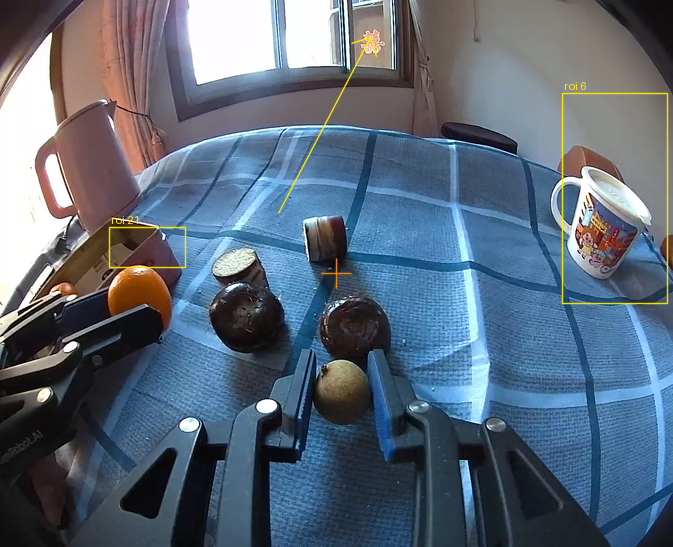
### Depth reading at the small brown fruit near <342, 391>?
97 millimetres

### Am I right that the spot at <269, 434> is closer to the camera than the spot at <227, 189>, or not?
yes

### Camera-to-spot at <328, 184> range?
271 millimetres

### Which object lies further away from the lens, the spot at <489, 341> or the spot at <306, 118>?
the spot at <306, 118>

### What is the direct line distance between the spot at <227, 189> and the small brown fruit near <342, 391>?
293 millimetres

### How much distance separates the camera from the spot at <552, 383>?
115 millimetres

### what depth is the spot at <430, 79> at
1525 millimetres

